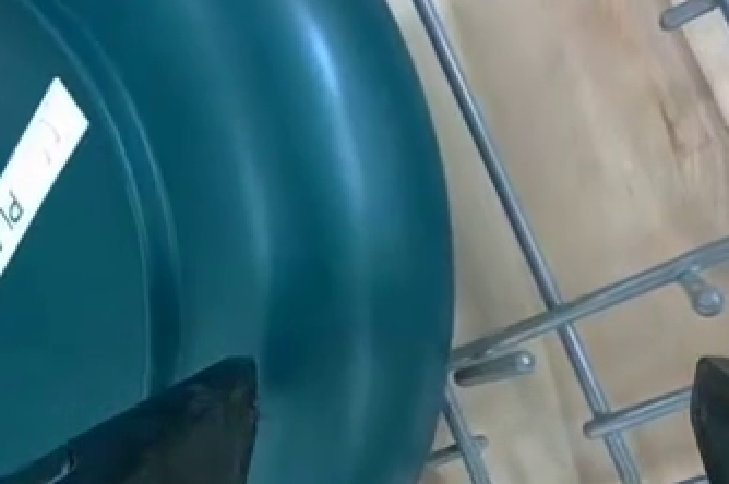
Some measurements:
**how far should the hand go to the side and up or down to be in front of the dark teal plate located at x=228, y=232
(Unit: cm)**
left: 4 and up: 2

